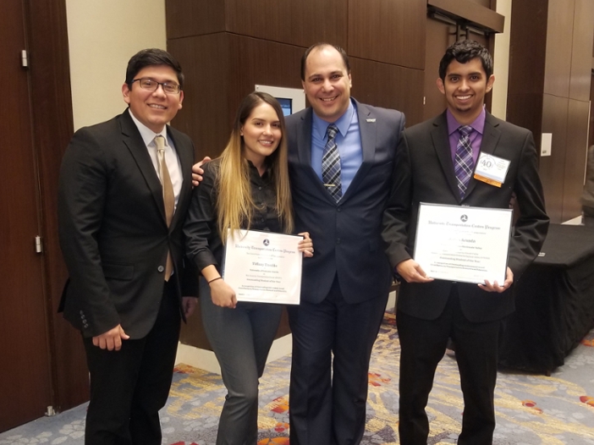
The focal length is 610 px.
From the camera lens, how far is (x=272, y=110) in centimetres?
216

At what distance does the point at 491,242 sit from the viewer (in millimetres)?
1979

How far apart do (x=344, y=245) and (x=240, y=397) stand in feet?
2.19

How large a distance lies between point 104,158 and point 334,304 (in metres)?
1.00

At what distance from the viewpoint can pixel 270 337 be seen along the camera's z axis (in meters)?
2.27

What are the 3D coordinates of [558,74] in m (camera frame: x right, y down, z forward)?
(3.58, -2.03, 8.41)

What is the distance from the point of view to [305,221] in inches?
90.5

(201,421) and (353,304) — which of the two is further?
(201,421)

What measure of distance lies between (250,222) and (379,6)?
9.92 ft

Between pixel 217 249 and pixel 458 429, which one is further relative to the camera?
pixel 458 429

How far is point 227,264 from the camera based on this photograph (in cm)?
209

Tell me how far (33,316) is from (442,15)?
4727 millimetres

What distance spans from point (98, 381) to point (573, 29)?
8.93m

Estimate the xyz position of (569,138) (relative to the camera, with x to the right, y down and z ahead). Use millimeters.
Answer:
(4109, -1267, 9215)

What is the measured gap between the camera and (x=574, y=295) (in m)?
3.91

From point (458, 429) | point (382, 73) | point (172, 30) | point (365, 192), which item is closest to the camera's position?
point (365, 192)

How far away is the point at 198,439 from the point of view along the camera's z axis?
2.90 meters

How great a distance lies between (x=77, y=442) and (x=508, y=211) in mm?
2253

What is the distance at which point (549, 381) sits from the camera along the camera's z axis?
363 centimetres

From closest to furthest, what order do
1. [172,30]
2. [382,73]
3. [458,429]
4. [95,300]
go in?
[95,300] < [458,429] < [172,30] < [382,73]

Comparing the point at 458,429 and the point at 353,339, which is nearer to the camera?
the point at 353,339

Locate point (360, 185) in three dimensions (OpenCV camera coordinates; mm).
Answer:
(231, -134, 2228)

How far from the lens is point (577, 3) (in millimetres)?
8984
